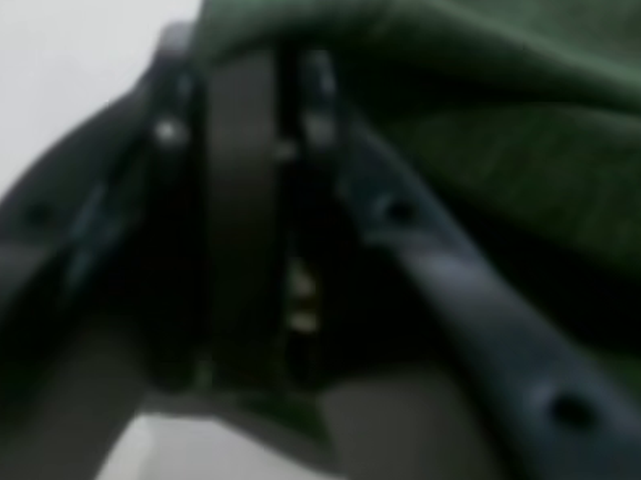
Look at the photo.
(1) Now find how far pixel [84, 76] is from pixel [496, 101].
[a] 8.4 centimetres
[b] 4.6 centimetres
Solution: [a]
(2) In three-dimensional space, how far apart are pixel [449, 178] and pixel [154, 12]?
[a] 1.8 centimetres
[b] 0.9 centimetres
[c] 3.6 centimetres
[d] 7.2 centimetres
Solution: [d]
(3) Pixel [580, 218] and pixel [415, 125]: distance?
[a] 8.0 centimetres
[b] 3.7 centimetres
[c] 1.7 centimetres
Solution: [b]
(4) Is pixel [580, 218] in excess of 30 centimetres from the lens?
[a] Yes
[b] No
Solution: [b]
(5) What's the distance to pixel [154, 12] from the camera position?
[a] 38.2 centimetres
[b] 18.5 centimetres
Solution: [b]
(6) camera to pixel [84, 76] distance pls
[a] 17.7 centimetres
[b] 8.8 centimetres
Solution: [a]
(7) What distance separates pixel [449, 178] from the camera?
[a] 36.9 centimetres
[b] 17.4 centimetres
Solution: [b]
